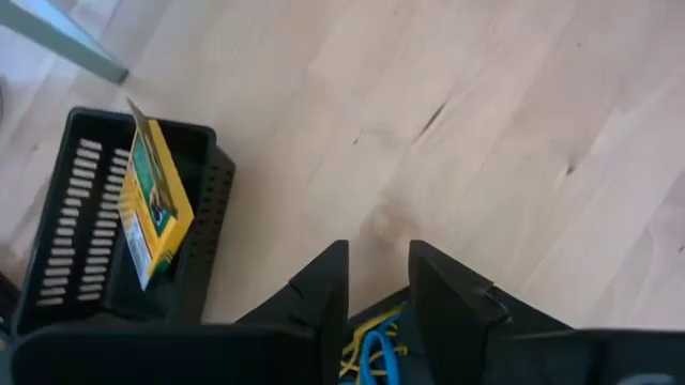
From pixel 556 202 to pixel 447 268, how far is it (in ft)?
0.536

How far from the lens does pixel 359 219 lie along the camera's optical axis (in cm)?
23.4

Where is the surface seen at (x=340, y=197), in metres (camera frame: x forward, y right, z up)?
(0.239, -0.003, -0.001)

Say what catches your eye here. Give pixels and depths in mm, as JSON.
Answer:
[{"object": "black slotted tray", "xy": [74, 241], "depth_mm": 240}, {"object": "yellow-green card box", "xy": [152, 203], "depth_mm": 201}]

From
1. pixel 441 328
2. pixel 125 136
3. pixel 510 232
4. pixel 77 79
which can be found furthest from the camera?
pixel 77 79

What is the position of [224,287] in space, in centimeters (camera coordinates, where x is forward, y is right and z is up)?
(25.0, -8.8, -6.6)

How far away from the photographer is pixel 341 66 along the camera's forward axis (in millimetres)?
249

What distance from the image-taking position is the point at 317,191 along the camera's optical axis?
0.797 feet

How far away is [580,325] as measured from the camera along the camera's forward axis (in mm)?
200

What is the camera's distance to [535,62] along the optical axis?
0.724ft

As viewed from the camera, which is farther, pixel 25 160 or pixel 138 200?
pixel 25 160

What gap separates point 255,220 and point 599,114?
0.234m

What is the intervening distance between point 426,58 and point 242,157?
149 millimetres

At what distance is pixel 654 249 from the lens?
7.73 inches

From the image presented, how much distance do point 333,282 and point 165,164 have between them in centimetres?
16.3

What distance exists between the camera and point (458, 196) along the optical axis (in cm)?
22.2

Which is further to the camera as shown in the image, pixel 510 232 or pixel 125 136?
pixel 125 136

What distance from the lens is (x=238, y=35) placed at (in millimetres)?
270
